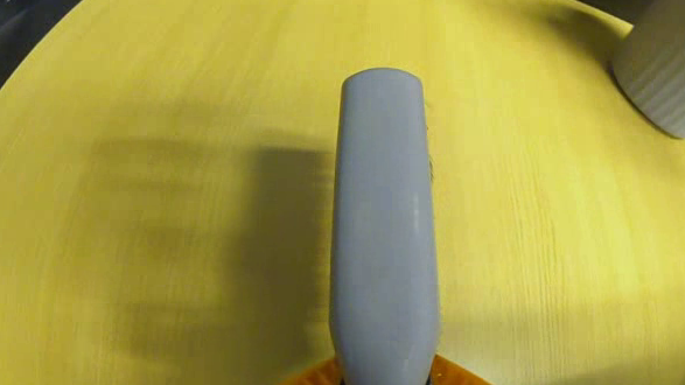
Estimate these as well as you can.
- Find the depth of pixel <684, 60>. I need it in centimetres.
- ~21.3 cm
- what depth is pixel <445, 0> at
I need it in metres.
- ~0.345 m
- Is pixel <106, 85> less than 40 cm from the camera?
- yep
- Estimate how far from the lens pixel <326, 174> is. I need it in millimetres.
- ~225 mm
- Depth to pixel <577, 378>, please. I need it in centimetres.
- ~17.1 cm
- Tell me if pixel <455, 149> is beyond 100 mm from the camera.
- yep
